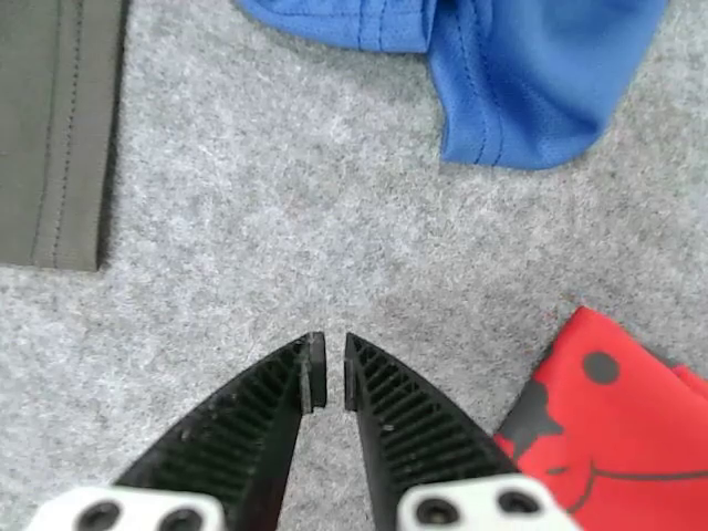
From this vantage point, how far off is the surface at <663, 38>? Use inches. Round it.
About 6 in
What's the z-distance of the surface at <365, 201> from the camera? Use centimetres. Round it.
About 15 cm
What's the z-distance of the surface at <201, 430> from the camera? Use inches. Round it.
About 4 in
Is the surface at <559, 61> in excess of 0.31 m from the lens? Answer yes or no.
No
